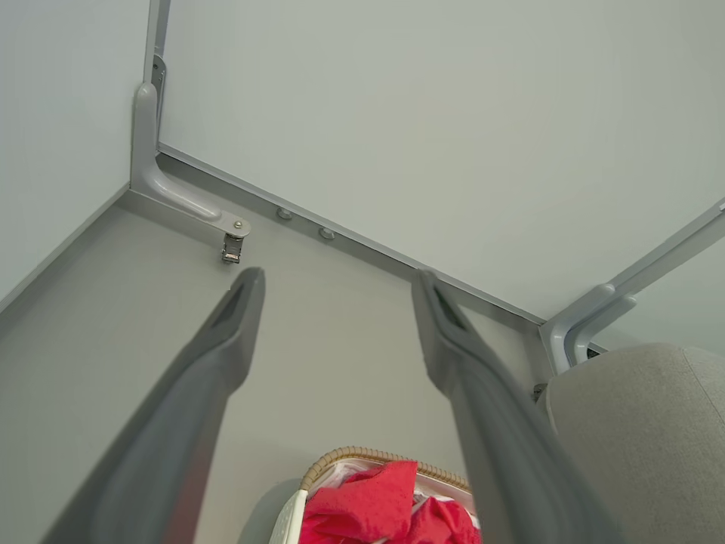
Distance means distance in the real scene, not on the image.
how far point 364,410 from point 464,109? 49.6 cm
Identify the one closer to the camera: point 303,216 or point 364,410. Point 364,410
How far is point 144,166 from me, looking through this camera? 53.7 cm
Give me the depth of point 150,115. 49.1 cm
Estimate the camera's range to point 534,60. 54.1 cm
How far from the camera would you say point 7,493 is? 31.8 cm
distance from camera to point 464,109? 59.2 cm
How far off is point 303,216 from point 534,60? 45.9 cm
